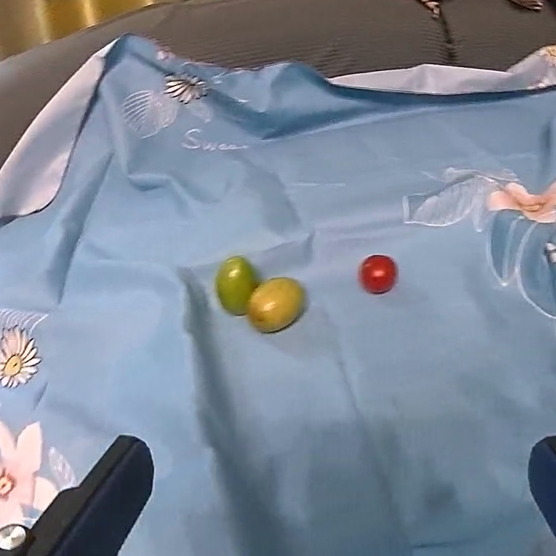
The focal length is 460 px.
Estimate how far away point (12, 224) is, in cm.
46.0
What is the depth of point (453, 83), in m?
0.60
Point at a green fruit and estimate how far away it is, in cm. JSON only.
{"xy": [235, 280], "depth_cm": 31.8}
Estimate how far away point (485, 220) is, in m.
0.38
